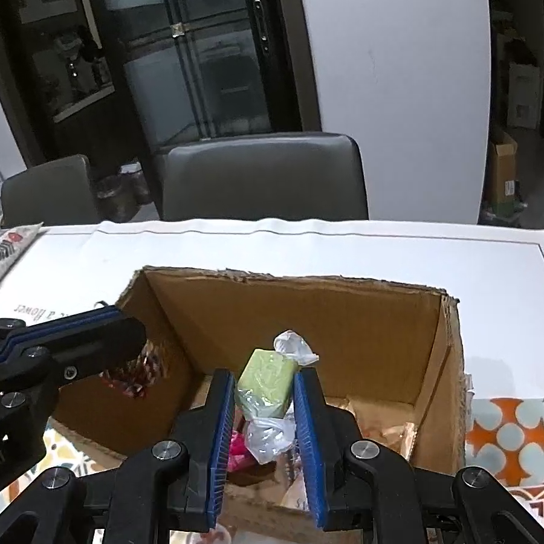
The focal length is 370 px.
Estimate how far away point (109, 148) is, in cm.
226.6
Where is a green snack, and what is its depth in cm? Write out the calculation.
Position in the image: (263, 392)
Endpoints: (257, 417), (274, 351)
Apparent size = √((274 - 257)² + (417 - 351)²) = 68 px
Real size ≈ 2.4 cm
Distance = focal length · real size / apparent size = 370 · 2.4 / 68 = 13.1 cm
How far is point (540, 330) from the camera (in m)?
0.337
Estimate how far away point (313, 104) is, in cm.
116.9
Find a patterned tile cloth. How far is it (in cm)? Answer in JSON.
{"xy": [541, 447], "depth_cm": 24.2}
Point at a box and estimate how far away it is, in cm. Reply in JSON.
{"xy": [524, 78], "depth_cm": 220.8}
